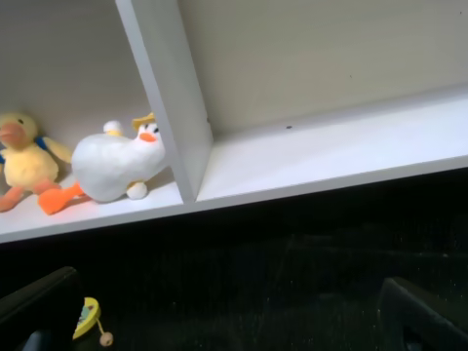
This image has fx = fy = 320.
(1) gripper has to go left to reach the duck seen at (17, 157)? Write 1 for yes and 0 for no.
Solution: 1
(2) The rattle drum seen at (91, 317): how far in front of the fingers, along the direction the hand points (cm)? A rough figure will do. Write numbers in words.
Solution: Fourteen centimetres.
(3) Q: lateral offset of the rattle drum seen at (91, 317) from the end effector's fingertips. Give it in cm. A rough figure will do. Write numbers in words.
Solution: Left: fifteen centimetres.
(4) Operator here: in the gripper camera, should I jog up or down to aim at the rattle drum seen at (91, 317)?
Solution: Down.
